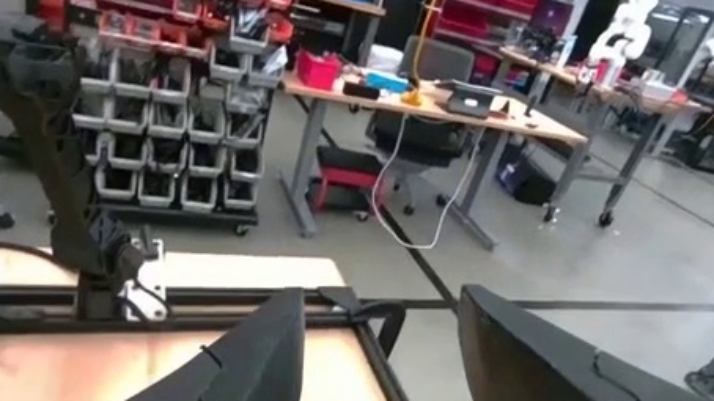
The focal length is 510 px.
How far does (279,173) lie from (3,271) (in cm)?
259.5

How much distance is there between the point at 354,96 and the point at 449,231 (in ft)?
4.009

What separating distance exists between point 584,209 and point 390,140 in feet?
6.825

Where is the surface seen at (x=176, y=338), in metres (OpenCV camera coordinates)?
(-0.242, 0.186, 0.663)

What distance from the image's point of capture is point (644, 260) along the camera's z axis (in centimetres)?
364.5

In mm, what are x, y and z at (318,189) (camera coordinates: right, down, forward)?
(-222, -60, 2881)

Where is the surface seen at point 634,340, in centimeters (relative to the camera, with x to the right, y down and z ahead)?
(143.4, 72.8, 267.2)

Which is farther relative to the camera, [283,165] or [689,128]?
[689,128]

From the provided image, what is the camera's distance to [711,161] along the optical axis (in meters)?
5.613

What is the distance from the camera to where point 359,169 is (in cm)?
289.2

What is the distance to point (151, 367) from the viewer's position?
2.000 feet

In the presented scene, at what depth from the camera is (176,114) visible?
86.49 inches

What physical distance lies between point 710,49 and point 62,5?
552.0 centimetres

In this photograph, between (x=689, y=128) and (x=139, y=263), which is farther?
(x=689, y=128)

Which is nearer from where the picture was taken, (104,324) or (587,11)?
(104,324)

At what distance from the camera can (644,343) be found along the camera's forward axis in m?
2.665

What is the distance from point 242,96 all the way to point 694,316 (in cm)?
289.2

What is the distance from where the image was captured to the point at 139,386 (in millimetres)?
579

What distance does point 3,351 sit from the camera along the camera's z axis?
56.5 centimetres

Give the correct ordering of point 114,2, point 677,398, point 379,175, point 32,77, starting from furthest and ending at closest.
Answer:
point 379,175 → point 114,2 → point 32,77 → point 677,398

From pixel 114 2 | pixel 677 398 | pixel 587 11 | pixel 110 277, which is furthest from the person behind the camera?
pixel 587 11

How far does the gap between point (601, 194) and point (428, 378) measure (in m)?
3.421

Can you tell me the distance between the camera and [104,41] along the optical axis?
200.9 cm
